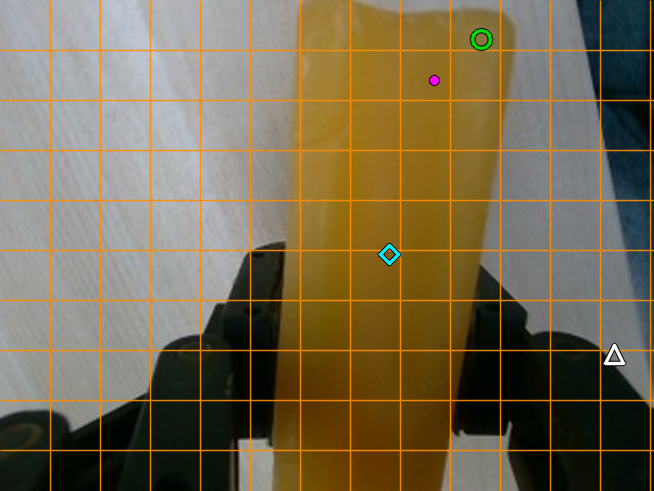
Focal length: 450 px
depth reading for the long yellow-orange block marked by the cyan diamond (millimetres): 67
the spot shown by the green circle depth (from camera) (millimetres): 62
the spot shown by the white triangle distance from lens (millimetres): 144
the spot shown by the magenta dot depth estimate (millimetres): 62
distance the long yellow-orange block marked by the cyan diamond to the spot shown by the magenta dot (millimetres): 25
